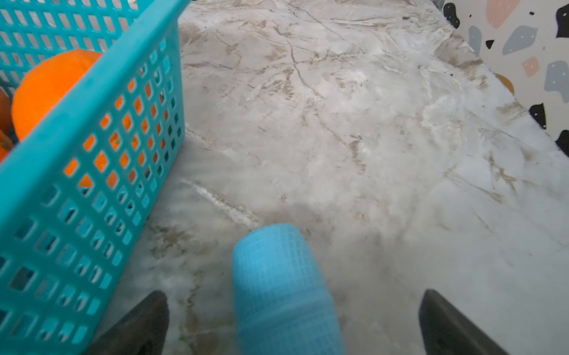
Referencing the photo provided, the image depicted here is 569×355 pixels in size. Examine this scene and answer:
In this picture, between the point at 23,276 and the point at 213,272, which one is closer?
the point at 23,276

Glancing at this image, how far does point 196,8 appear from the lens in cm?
33.6

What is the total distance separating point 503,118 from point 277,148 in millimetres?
201

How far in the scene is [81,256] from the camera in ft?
0.36

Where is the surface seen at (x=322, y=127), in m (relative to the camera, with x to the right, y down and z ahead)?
(0.033, -0.040, 0.215)

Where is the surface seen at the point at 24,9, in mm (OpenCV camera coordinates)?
(-173, -105, 170)

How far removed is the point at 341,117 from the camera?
0.22m

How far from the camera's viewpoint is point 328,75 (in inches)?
9.96

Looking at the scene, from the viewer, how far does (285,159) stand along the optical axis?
0.20m

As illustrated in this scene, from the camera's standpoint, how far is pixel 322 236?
16.6cm

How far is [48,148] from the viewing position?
0.253 feet

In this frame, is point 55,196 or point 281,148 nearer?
point 55,196

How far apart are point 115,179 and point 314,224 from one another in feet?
0.37

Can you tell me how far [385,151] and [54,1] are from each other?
25.2 centimetres

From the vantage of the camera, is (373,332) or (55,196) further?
(373,332)

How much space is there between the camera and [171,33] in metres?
0.14

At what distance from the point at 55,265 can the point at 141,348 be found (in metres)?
0.04

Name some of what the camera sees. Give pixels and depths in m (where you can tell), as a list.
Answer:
- blue mesh-wrapped stub [281, 307]
- basket [71, 208]: 0.100 m
